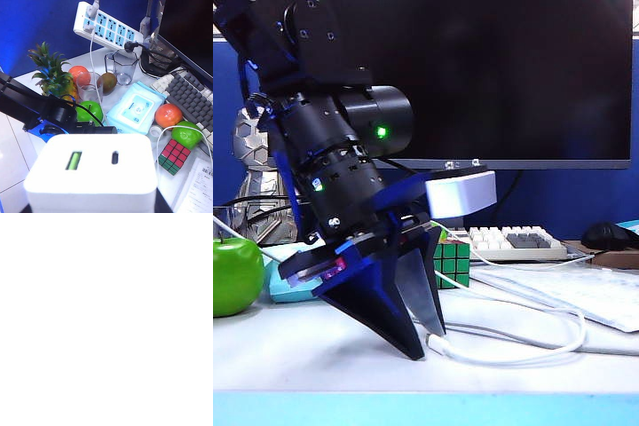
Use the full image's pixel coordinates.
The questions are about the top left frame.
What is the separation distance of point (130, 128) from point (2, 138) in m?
1.261

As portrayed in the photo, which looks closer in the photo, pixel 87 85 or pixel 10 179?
pixel 87 85

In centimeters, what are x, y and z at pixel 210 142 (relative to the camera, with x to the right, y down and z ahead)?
(29.0, 9.9, 54.5)

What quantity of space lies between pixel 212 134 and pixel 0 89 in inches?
20.82

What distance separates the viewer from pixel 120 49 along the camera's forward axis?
2.247 ft

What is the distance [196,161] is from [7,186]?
1211mm

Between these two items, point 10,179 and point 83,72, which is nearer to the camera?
point 83,72

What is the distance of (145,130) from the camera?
1.849 feet

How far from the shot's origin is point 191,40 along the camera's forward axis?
19.14 inches

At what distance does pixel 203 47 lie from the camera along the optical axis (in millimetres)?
466

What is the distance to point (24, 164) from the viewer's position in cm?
139.3

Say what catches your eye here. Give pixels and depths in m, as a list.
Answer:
- wipes packet (131, 108): 0.602 m
- power strip (109, 26): 0.686 m

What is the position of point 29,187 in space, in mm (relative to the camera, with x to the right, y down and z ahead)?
(-27, 28, 73)

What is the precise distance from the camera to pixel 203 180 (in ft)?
1.684

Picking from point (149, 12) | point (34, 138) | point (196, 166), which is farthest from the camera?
point (149, 12)

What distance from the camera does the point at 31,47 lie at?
683 millimetres

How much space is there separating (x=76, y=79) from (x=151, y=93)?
24.4 centimetres

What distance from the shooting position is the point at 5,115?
1.632 meters
